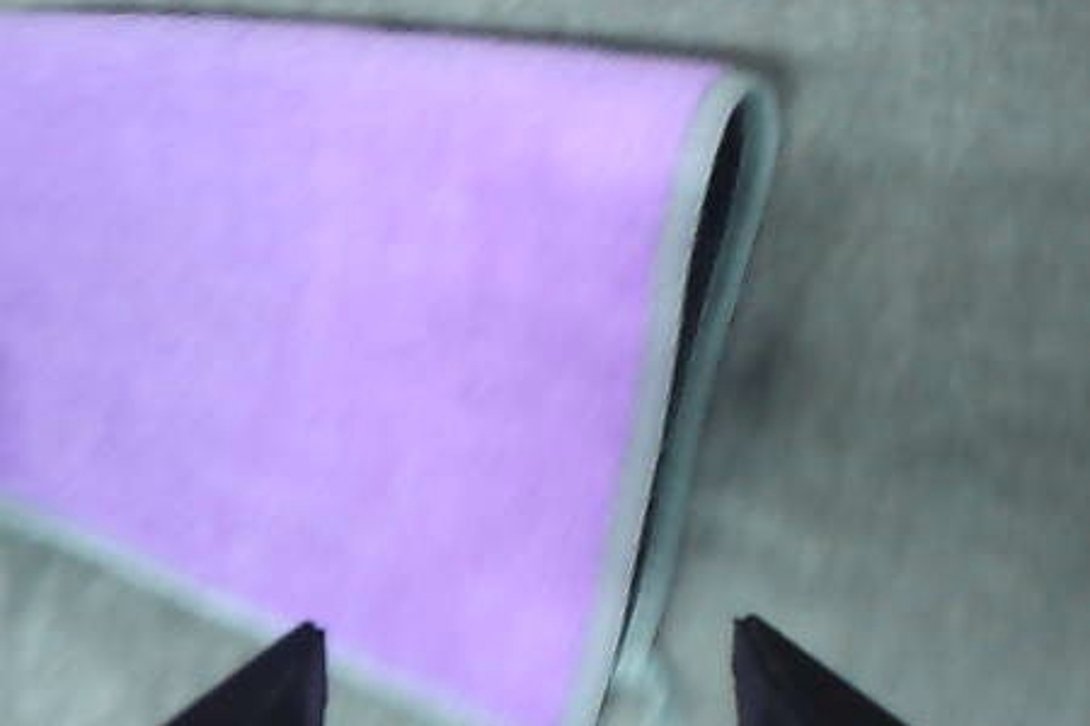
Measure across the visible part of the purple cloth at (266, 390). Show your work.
True span ≈ 12.9 cm
Endpoints: (228, 612), (330, 28)
Span in pixels = √((330 - 228)² + (612 - 28)²) = 593 px
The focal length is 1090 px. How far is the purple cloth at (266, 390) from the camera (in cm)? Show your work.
Depth = focal length × true span / span in pixels = 1090 × 12.9 / 593 = 23.7 cm
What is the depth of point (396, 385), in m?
0.221
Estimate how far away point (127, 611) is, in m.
0.271
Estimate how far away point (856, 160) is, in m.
0.183
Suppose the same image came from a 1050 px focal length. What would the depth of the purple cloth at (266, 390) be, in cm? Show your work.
Depth = focal length × true span / span in pixels = 1050 × 12.9 / 593 = 22.8 cm
